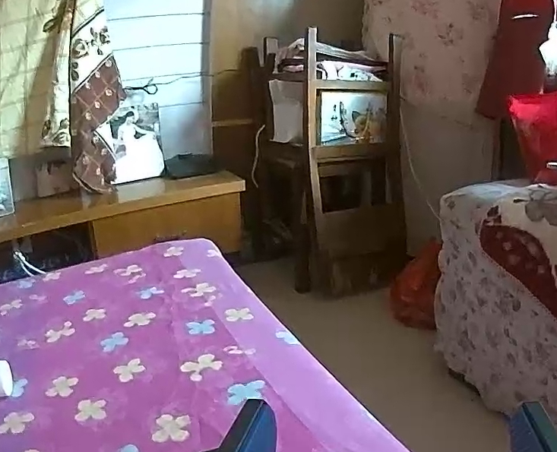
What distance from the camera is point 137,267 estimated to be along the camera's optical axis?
30.86 inches

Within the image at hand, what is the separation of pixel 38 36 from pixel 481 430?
1782 millimetres

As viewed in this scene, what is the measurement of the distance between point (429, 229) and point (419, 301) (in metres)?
0.405

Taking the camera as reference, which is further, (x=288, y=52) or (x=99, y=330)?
(x=288, y=52)

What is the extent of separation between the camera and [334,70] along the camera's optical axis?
59.75 inches

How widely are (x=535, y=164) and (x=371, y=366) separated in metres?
0.678

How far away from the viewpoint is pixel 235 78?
1.835 meters

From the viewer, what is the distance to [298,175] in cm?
156.1

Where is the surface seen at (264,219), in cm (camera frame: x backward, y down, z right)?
(-190.0, -2.5, -5.6)

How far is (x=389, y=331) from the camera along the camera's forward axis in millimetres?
1363

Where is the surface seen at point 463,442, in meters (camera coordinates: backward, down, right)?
(-0.883, 0.471, 0.390)

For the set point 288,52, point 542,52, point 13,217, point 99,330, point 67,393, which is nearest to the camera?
point 67,393

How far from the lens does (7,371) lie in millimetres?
452

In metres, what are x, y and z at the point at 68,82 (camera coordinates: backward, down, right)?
(-1.396, -0.485, -0.712)

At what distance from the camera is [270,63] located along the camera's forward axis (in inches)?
68.80

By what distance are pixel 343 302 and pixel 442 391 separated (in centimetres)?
56.6

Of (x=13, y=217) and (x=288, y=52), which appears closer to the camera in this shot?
(x=13, y=217)

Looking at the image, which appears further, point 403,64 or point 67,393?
point 403,64

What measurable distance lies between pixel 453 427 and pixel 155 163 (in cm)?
138.0

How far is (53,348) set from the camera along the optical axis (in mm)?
542

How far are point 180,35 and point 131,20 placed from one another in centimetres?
20.9

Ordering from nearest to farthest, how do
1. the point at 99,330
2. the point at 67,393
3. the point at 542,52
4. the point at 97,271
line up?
the point at 67,393, the point at 99,330, the point at 97,271, the point at 542,52

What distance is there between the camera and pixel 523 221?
786 mm
